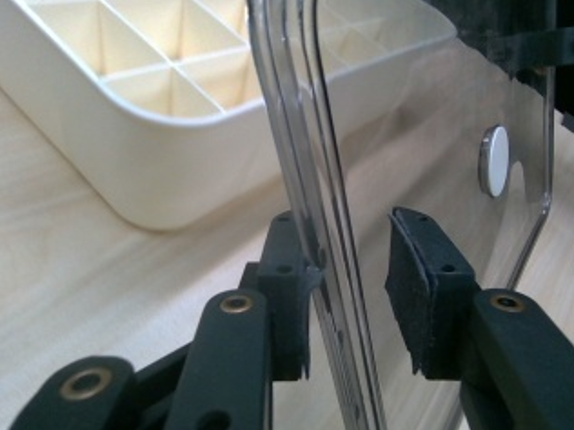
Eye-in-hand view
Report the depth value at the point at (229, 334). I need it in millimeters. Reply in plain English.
In this image, the depth of the point at (229, 334) is roughly 63mm.
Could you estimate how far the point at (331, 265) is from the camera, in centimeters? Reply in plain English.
Looking through the camera, the point at (331, 265) is about 8.2cm away.
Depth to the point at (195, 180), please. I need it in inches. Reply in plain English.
The camera is separated from the point at (195, 180) by 6.8in.
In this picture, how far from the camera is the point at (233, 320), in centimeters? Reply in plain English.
From the lens, the point at (233, 320) is about 6.7cm away.
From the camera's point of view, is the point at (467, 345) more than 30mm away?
yes
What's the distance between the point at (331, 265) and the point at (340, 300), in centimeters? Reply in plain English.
The distance separating the point at (331, 265) and the point at (340, 300) is roughly 0.8cm.
